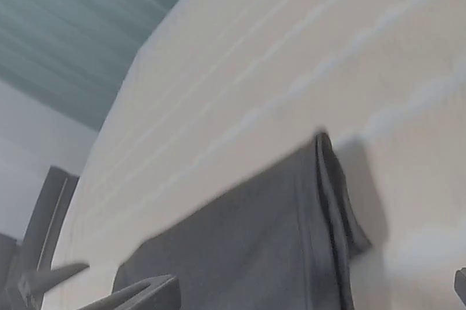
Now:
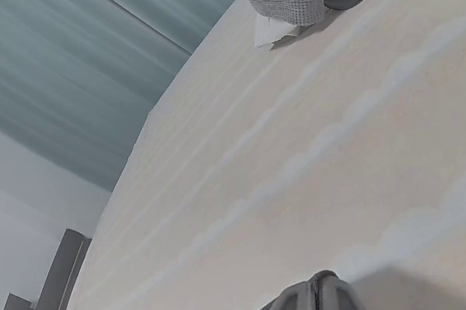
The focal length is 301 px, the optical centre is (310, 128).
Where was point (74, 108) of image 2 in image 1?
[62, 45]
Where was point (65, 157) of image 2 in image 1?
[51, 95]
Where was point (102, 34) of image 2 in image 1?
out of view
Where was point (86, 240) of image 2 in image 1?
[70, 177]
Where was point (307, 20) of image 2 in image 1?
out of view
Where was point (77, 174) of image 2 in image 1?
[62, 112]
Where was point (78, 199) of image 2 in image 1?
[63, 137]
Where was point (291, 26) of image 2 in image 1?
out of view
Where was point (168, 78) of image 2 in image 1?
[158, 17]
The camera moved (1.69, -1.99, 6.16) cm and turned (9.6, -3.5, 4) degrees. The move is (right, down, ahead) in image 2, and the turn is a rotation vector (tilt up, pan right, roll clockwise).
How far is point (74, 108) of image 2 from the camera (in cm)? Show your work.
In image 1: (62, 45)
Lens distortion: too large to triangulate
Depth by eye ≈ 174.5 cm
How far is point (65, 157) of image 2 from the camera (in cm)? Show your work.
In image 1: (51, 95)
Lens distortion: too large to triangulate
Depth by eye ≈ 201.8 cm
